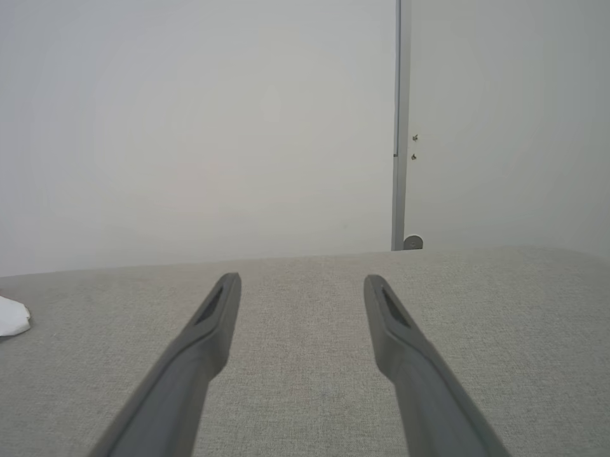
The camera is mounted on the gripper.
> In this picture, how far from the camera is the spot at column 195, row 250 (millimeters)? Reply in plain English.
It's 708 mm away.
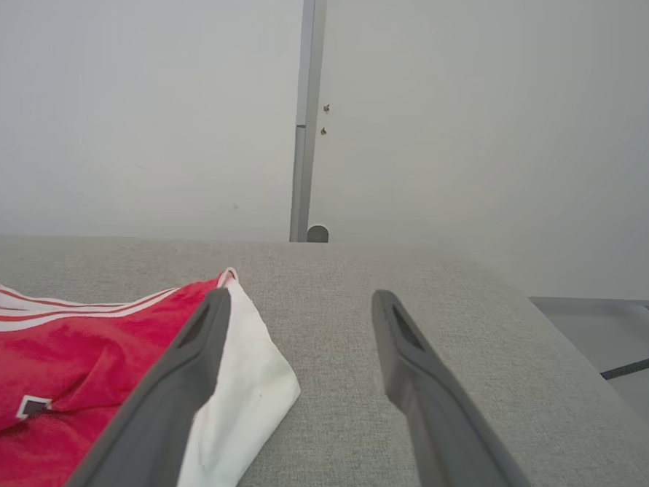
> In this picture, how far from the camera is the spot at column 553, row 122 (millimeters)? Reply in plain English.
It's 665 mm away.
